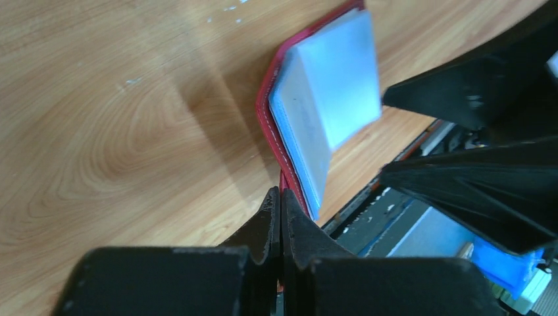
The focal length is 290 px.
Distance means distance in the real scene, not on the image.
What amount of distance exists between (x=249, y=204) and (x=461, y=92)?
0.536 ft

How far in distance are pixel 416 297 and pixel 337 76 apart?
198mm

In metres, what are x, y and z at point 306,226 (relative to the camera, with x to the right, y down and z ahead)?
(0.007, 0.021, 0.093)

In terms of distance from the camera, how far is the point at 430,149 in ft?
1.254

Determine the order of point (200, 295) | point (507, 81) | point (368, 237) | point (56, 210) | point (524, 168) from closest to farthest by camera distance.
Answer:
1. point (200, 295)
2. point (524, 168)
3. point (56, 210)
4. point (507, 81)
5. point (368, 237)

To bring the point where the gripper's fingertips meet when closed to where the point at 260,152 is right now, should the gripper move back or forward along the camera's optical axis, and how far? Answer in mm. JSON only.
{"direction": "forward", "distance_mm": 58}

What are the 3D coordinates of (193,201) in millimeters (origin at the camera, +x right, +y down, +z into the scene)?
(-60, 27, 187)

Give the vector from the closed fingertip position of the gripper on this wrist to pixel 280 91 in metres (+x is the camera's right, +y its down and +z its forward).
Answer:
(0.000, -0.053, -0.003)

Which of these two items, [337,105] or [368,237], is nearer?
[337,105]

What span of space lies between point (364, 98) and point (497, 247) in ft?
0.457

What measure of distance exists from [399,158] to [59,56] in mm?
321

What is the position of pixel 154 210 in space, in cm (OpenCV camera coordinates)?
(-7.9, 3.1, 17.3)

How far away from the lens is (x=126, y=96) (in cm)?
14.3

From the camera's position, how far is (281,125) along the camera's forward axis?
14.5 centimetres

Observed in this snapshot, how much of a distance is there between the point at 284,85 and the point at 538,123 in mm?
144

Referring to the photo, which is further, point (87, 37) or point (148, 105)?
point (148, 105)

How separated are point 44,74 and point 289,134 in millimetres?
112

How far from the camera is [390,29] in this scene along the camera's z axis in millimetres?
250

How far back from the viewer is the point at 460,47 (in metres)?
0.340

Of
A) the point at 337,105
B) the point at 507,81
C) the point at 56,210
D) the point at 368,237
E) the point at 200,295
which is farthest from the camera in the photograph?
the point at 368,237

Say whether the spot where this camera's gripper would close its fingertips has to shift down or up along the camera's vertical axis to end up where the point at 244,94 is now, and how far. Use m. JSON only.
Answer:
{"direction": "up", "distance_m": 0.060}

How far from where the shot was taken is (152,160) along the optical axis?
0.531 ft

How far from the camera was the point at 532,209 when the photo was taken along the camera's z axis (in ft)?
0.430

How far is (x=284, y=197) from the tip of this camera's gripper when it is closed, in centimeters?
2.3

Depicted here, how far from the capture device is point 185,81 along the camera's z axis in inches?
6.24

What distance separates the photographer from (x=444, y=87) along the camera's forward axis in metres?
0.179

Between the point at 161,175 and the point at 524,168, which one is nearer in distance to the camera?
the point at 524,168
